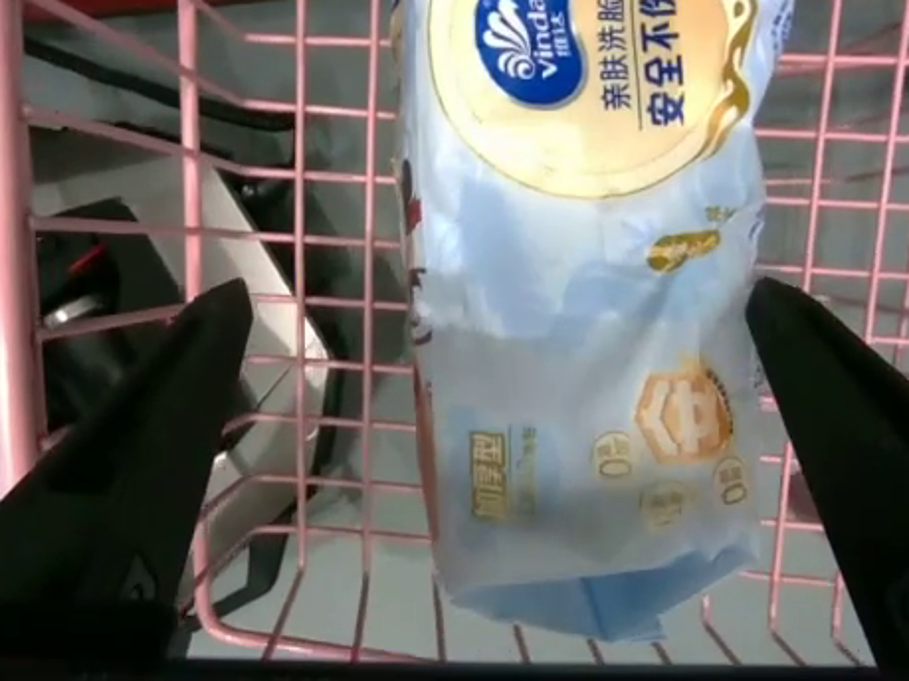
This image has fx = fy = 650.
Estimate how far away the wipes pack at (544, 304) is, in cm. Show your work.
True size: about 7.1 cm
Opposite edges: (410, 304), (745, 304)
Size in the image = 745 - 410 = 335 px
Distance = focal length * true size / size in the image = 650 * 7.1 / 335 = 13.8 cm
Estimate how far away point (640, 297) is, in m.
0.131
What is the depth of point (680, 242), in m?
0.132
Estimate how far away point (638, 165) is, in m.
0.131
